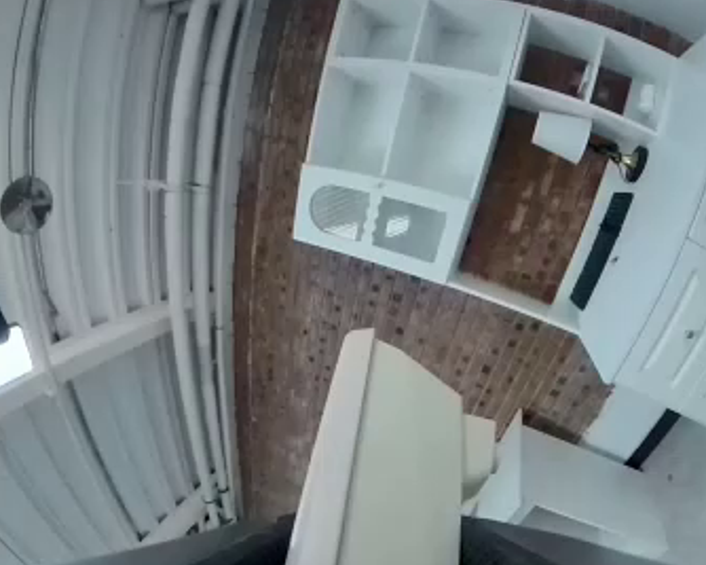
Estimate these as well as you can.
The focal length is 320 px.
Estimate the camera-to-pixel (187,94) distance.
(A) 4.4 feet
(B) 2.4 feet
A
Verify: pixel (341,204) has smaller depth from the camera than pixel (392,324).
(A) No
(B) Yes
B
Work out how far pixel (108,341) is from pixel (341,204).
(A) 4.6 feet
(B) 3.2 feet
A
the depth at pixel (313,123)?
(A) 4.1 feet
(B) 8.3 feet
A
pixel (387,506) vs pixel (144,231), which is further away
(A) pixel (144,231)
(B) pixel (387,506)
A
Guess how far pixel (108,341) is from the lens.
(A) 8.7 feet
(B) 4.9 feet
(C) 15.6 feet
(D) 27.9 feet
B
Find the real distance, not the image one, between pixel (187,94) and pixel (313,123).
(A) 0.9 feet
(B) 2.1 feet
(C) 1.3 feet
B
